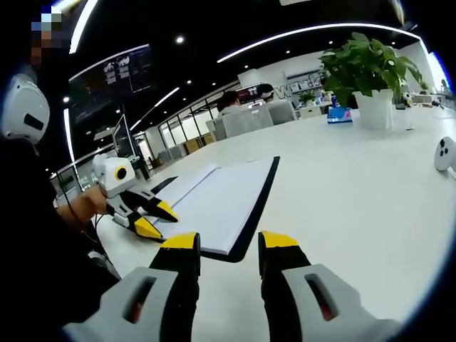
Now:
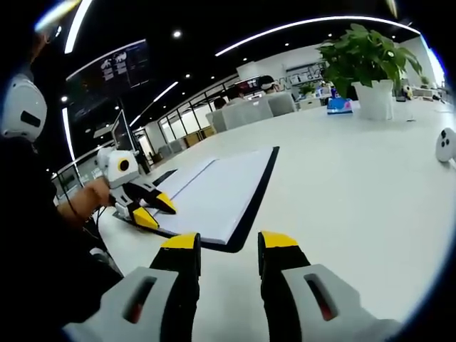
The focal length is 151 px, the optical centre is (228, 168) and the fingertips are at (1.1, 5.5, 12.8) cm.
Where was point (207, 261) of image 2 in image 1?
[209, 270]
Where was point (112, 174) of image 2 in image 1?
[109, 183]
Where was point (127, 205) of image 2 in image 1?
[128, 216]
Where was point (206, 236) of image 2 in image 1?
[208, 246]
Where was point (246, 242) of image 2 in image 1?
[248, 252]
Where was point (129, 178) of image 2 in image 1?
[126, 186]
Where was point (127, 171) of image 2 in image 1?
[124, 179]
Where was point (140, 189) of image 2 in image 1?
[139, 198]
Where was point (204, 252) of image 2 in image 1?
[206, 261]
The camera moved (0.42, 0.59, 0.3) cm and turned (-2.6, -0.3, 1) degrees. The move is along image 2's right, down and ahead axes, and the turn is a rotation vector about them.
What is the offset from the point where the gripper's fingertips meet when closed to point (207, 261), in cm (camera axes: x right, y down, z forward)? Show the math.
Same point in image 1: (209, 270)
Lens distortion: too large to triangulate
Depth ≈ 13.3 cm
Right of the camera ≈ -2.2 cm
Down from the camera ≈ 9.5 cm
From the fingertips = (right, down, depth) - fingertips = (-2.2, 9.5, 13.3) - (1.1, 5.5, 12.8) = (-3.3, 4.0, 0.5) cm
If I closed now, would that point be between the fingertips? no
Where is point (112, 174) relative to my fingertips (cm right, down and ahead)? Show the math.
Same point in image 1: (109, 183)
Lens distortion: too large to triangulate
Depth ≈ 21.6 cm
Right of the camera ≈ -21.3 cm
Down from the camera ≈ 1.1 cm
From the fingertips = (right, down, depth) - fingertips = (-21.3, 1.1, 21.6) - (1.1, 5.5, 12.8) = (-22.4, -4.4, 8.8) cm
If I closed now, would that point be between the fingertips? no
